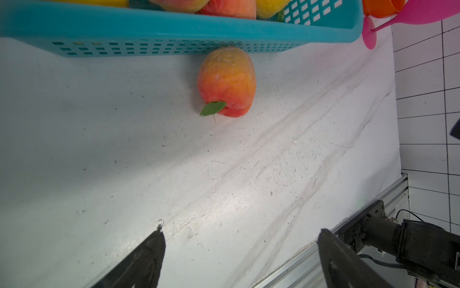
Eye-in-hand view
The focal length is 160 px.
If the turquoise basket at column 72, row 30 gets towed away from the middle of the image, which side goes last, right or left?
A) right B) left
A
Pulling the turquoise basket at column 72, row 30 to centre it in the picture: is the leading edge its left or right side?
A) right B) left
A
